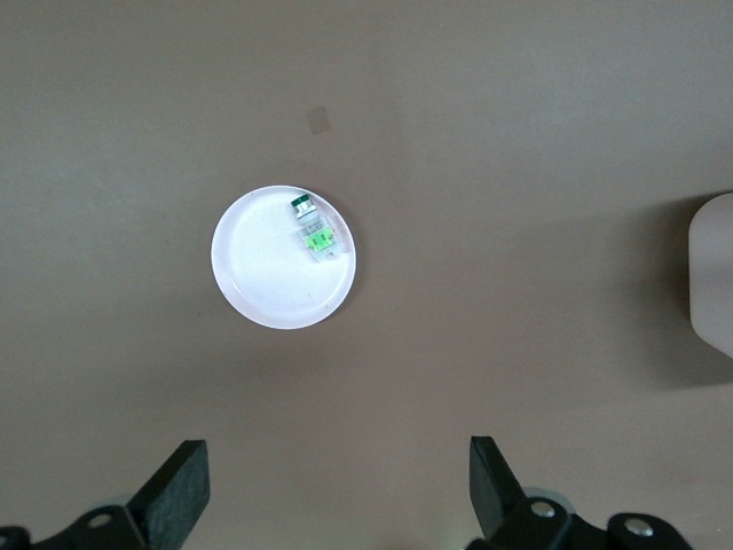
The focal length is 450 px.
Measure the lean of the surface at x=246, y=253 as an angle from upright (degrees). ~88 deg
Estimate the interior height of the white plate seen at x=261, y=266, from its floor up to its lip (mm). ~13 mm
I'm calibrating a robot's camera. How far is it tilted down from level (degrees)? ~79 deg
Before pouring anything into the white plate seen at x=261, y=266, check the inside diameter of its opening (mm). ~174 mm
